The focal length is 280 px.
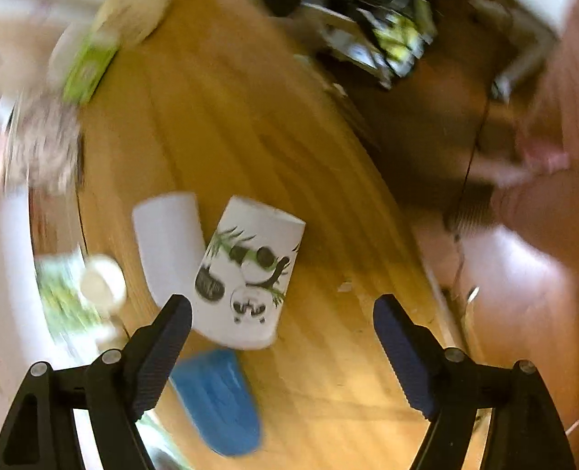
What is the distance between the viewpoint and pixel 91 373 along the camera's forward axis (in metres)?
0.06

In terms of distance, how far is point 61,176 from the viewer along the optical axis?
1.414 feet

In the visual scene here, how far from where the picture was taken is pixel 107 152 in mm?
353

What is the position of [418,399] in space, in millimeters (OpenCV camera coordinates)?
(40, 51, 69)

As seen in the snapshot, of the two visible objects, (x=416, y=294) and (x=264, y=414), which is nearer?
(x=416, y=294)

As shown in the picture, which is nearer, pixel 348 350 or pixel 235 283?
pixel 235 283

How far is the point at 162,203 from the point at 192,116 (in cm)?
10.4

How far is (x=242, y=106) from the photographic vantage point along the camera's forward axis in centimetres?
22.1

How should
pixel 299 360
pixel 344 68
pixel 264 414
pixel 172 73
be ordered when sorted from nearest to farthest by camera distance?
pixel 299 360 < pixel 264 414 < pixel 172 73 < pixel 344 68

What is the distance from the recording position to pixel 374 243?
0.18 meters

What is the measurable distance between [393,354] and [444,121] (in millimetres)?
892

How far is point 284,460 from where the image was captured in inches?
9.20

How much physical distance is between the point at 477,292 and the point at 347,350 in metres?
0.78

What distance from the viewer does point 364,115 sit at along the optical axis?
2.821 feet

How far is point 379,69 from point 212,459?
0.99m

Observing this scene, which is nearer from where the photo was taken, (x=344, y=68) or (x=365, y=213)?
(x=365, y=213)

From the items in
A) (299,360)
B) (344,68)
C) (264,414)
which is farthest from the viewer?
(344,68)

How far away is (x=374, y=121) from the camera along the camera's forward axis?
0.85m

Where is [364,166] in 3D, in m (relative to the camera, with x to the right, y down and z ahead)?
(0.050, -0.045, 0.179)

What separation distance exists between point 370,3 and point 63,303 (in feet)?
2.90

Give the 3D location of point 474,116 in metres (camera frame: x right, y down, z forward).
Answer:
(0.595, -0.369, 0.694)

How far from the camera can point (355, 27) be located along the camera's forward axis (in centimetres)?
49.5

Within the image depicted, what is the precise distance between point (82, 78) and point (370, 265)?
1.766 feet
